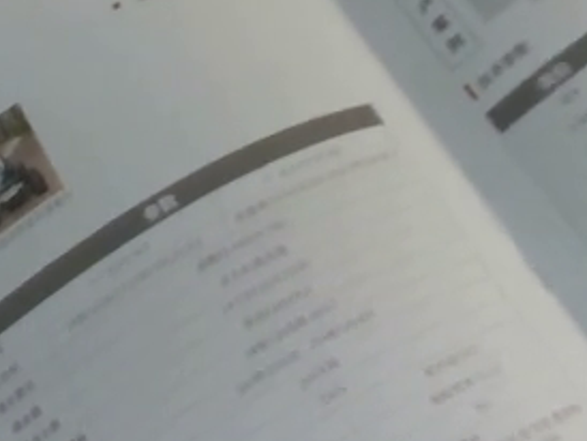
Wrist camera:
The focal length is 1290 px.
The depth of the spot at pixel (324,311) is 325 millimetres.
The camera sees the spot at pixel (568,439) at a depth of 314 millimetres.
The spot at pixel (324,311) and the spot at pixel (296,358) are 14 millimetres apart.
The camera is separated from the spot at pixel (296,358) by 320 millimetres.
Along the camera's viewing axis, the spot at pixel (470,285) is 333 millimetres out.
